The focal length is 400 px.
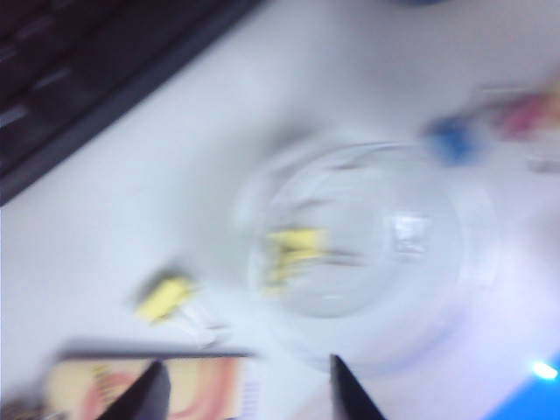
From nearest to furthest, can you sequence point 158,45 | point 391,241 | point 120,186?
point 158,45 → point 120,186 → point 391,241

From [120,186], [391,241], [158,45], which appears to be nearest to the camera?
[158,45]

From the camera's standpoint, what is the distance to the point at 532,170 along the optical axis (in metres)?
0.24

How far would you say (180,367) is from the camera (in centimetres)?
21.7

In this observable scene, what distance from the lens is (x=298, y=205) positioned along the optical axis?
22.1 cm

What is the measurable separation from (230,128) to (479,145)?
0.474 feet

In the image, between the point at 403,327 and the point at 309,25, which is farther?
the point at 403,327

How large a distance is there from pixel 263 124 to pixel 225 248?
7.0cm

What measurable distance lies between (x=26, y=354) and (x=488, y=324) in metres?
0.27

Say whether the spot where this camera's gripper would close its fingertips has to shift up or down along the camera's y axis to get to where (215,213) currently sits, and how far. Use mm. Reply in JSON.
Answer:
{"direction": "up", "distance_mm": 37}

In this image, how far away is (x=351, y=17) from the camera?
21.1cm

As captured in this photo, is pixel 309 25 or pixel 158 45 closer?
pixel 158 45

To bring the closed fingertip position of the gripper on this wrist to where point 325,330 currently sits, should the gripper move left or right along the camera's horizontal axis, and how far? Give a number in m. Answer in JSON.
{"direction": "right", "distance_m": 0.032}

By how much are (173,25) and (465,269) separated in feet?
0.69

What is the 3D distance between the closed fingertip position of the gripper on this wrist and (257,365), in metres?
0.15

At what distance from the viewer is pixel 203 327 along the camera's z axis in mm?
223

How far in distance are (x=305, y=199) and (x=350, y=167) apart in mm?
31

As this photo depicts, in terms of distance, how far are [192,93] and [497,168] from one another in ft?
0.59

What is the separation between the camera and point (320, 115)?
8.51 inches

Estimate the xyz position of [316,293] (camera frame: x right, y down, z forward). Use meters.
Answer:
(0.017, 0.048, 0.231)

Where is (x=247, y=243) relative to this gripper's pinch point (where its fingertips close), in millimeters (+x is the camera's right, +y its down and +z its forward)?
(-13, -20, 125)

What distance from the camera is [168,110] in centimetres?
20.4

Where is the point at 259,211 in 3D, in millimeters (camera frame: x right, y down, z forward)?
(-15, 0, 218)

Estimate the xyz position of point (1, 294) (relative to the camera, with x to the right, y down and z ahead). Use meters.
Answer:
(-0.146, 0.043, 0.203)

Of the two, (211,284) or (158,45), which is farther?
(211,284)

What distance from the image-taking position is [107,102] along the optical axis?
18.5cm

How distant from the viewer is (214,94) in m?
0.21
